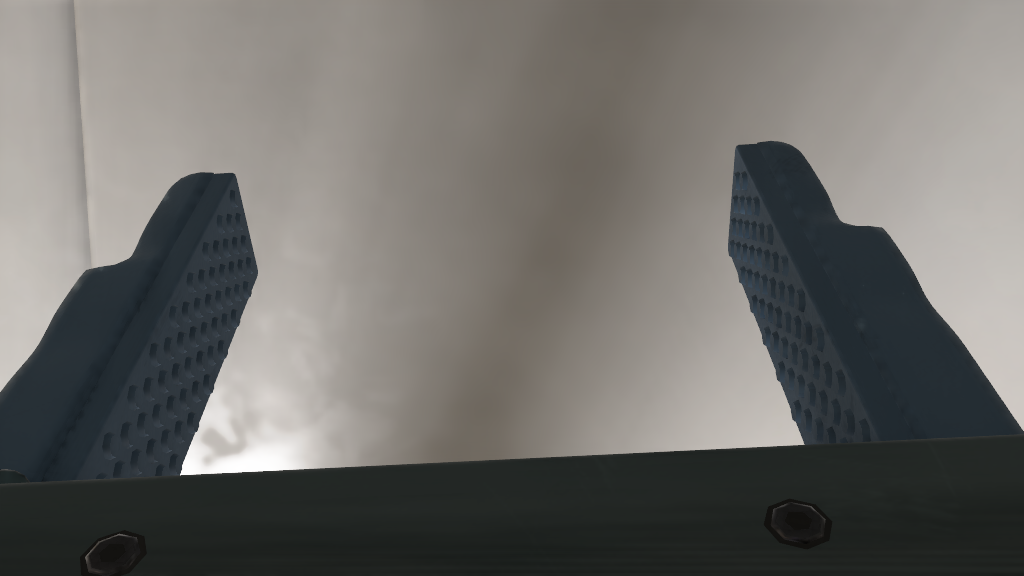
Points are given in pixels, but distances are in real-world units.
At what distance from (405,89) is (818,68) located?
0.600 ft

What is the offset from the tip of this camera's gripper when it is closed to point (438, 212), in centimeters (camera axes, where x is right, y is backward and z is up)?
(-2.9, -27.1, 2.1)

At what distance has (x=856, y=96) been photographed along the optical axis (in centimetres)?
43.8

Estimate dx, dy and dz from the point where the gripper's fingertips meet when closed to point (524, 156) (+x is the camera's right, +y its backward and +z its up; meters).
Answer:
(0.010, -0.266, 0.045)

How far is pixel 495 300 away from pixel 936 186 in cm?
21.6

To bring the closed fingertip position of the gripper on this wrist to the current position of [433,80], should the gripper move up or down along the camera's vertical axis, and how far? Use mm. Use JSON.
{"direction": "up", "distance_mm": 75}

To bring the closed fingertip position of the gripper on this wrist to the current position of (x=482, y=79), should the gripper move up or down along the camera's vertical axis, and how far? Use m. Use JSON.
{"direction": "up", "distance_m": 0.076}

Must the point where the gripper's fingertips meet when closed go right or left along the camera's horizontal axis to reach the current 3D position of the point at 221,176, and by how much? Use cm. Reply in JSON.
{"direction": "left", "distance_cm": 4.3}

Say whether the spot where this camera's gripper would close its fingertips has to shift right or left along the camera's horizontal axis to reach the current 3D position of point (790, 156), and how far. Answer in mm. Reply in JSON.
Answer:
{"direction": "right", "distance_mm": 47}

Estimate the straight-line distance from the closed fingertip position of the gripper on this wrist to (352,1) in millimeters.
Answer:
262

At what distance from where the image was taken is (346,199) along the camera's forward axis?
0.426 m

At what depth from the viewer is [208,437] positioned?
1.514ft

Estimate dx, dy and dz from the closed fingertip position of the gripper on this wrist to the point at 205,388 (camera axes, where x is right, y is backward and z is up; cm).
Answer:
(-4.0, 2.5, -2.7)

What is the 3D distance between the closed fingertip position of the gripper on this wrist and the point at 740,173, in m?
0.042

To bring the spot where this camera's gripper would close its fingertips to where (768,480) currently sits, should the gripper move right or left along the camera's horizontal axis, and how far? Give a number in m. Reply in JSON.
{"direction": "right", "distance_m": 0.024}

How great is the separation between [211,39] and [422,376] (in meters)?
0.178

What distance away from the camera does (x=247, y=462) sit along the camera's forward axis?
46.9cm

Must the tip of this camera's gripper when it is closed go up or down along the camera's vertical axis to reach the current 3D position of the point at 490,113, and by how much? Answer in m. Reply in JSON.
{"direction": "up", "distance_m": 0.062}

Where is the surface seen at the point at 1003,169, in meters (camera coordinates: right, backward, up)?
(0.234, -0.461, 0.056)

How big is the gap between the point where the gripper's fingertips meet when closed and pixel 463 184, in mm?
270
